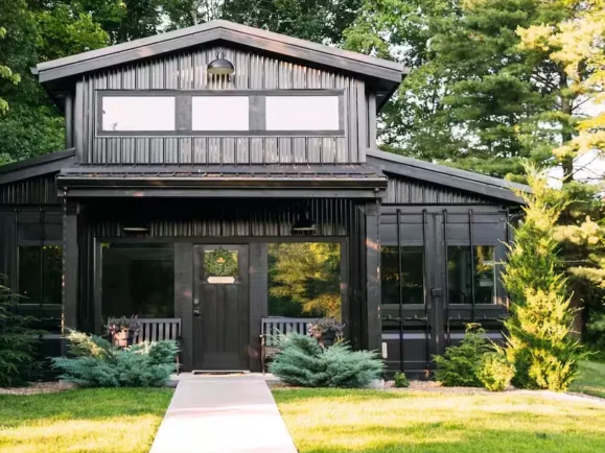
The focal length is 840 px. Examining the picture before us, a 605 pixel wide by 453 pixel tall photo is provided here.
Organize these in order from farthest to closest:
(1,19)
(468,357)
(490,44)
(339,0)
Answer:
(339,0) → (490,44) → (1,19) → (468,357)

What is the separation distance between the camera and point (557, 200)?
44.0 feet

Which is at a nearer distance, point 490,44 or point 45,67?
point 45,67

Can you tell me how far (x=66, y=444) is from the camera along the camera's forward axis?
741cm

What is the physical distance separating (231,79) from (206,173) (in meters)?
1.82

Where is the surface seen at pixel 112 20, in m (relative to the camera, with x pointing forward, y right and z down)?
(25.94, -5.98, -6.49)

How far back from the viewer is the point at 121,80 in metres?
13.6

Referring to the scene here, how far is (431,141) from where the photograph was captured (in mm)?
27372

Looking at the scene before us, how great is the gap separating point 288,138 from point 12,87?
9763 millimetres

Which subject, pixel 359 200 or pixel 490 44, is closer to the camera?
pixel 359 200

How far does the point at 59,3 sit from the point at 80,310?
14.2m

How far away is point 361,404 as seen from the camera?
10.3 metres

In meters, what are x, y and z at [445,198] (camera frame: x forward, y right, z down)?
(14.90, 2.47, -0.48)

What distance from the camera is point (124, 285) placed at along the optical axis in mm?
14082

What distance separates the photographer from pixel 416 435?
8.19 m

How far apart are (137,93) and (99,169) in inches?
57.3

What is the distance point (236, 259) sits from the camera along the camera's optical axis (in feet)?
46.8

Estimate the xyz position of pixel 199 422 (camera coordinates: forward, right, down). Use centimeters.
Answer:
(891, -110, 209)

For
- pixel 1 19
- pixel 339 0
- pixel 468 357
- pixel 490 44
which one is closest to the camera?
pixel 468 357

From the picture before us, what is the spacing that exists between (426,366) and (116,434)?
7.65 metres

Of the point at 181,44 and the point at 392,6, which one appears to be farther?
the point at 392,6

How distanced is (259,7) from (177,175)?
21.0 m

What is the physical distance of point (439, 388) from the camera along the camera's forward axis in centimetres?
1291
